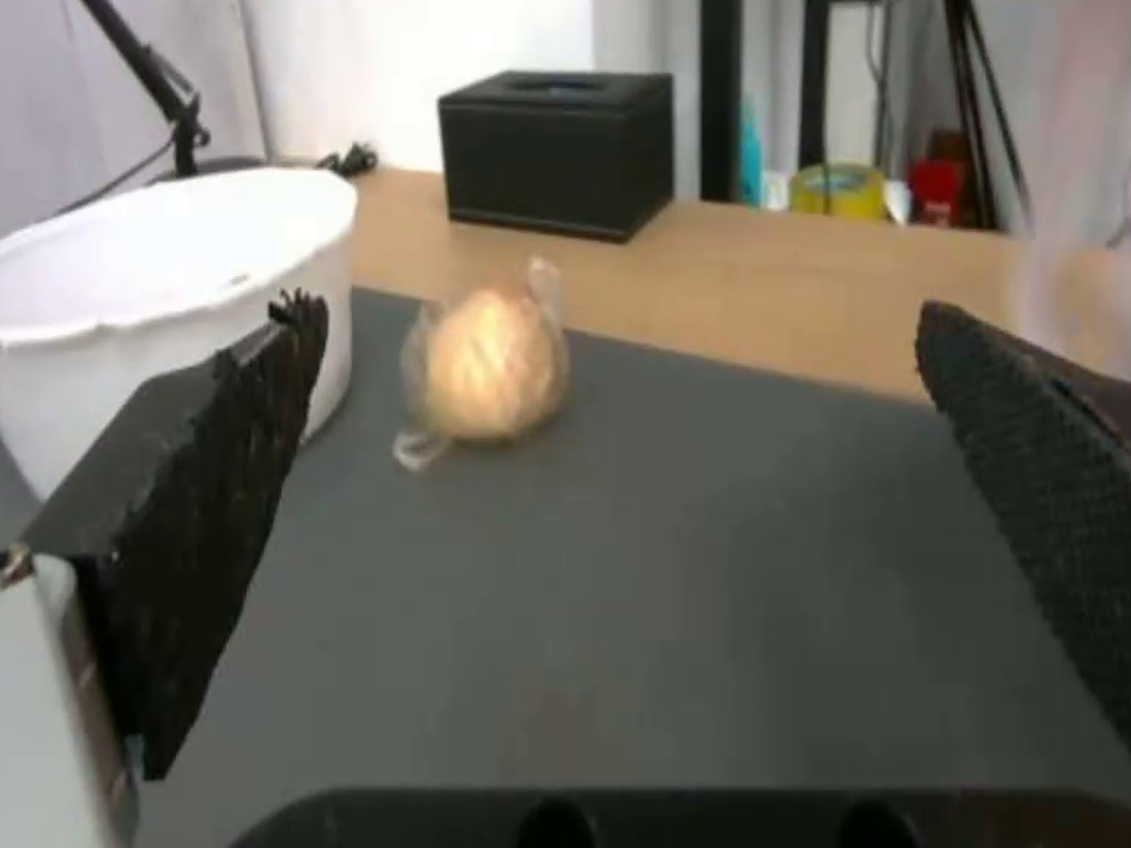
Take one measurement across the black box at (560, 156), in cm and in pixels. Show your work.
True size ≈ 22.4 cm
Edges: (443, 156), (672, 156)
Size in pixels = 672 − 443 = 229 px
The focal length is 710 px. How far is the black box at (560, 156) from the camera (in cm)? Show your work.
Distance = focal length × true size / size in pixels = 710 × 22.4 / 229 = 69.4 cm
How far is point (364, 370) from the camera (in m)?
0.498
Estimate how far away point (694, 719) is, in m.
0.272
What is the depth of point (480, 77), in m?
0.818
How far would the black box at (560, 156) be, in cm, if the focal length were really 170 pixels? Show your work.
Distance = focal length × true size / size in pixels = 170 × 22.4 / 229 = 16.6 cm
